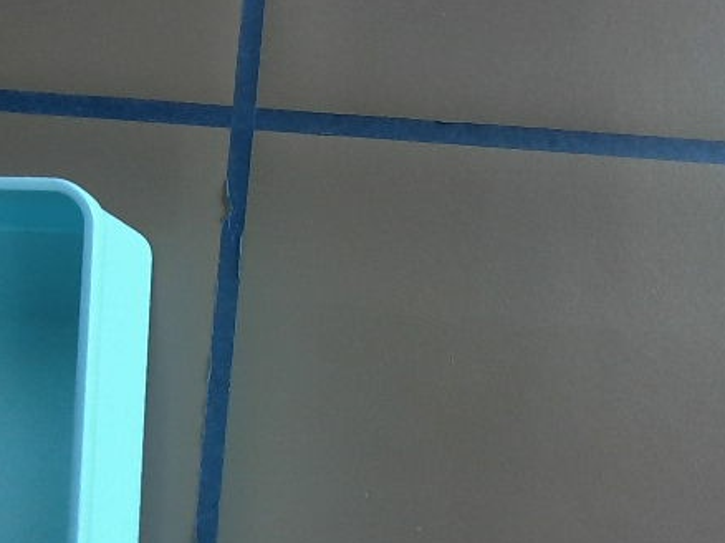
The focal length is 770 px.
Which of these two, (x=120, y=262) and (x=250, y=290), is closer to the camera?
(x=120, y=262)

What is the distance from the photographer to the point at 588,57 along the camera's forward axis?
34.7 cm

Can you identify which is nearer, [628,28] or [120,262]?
[120,262]

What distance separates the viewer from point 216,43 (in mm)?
344

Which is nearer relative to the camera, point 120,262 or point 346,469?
point 120,262

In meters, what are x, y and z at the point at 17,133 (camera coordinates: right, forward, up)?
(-0.157, 0.341, 0.063)

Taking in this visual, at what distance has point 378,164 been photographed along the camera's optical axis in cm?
34.4

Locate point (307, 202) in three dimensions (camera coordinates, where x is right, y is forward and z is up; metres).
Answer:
(-0.025, 0.343, 0.031)

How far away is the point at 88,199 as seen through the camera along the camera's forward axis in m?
0.240

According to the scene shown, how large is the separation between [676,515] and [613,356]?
74mm

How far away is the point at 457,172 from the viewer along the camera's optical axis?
0.345m

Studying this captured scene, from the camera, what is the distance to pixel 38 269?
33.6cm

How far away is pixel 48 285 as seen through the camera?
0.336 metres

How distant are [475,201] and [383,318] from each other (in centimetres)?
6.7

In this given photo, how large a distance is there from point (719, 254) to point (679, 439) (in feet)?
0.276

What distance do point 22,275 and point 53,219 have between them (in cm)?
4.2

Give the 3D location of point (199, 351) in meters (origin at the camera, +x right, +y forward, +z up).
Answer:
(-0.073, 0.341, -0.036)

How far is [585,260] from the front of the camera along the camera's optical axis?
34.5 centimetres

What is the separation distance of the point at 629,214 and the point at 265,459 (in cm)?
19.6

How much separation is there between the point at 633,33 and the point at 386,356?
18.4 cm

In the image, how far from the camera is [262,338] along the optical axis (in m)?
0.342
